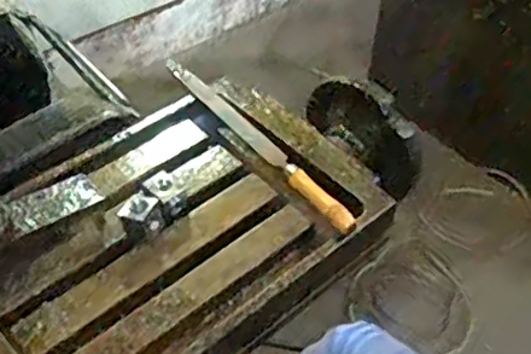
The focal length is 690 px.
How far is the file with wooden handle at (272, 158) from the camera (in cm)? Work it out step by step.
Edge pixels: (167, 66), (350, 233)
Real size ≈ 24.4 cm
Size in the image = sqrt((350 - 167)^2 + (233 - 66)^2) = 248 px
Depth = focal length * real size / size in the image = 690 * 24.4 / 248 = 67.9 cm
